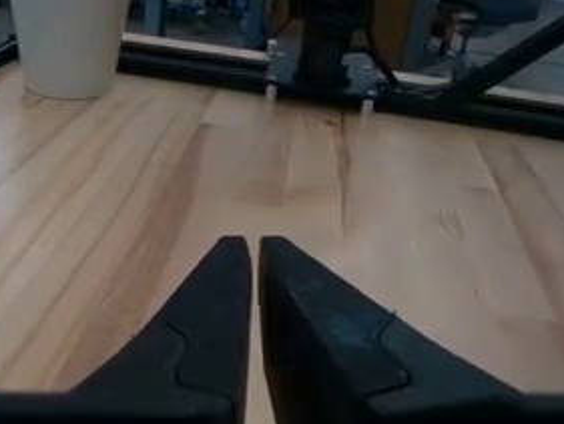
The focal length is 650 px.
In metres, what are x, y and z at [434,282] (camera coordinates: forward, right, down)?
(0.450, 0.099, 0.045)

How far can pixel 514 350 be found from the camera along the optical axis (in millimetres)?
399

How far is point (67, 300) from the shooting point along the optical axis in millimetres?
366

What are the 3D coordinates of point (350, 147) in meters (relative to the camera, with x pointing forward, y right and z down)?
(0.634, 0.064, -0.063)

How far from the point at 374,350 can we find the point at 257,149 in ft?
1.745

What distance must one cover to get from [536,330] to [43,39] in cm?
49.0

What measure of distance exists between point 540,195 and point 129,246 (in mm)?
376

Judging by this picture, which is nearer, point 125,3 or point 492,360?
point 492,360

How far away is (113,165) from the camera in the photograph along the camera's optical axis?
1.725 ft

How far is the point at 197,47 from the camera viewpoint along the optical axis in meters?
0.847

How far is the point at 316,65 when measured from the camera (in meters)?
0.723

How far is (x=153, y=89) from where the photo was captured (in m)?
0.703

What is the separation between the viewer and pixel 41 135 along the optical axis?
0.552 metres

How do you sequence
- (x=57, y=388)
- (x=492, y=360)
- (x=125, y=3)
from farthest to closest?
(x=125, y=3) → (x=492, y=360) → (x=57, y=388)

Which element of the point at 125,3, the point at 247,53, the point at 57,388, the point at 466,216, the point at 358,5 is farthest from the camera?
the point at 247,53

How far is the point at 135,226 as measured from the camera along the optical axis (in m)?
0.449

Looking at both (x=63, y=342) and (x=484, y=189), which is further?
(x=484, y=189)

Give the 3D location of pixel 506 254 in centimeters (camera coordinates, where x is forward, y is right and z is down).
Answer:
(49.7, 16.1, 2.9)

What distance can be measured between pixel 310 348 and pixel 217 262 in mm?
20

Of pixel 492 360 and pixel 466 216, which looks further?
pixel 466 216

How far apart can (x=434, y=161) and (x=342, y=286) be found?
22.32 inches

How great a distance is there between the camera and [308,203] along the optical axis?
51.8 cm

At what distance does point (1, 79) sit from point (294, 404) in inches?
26.67
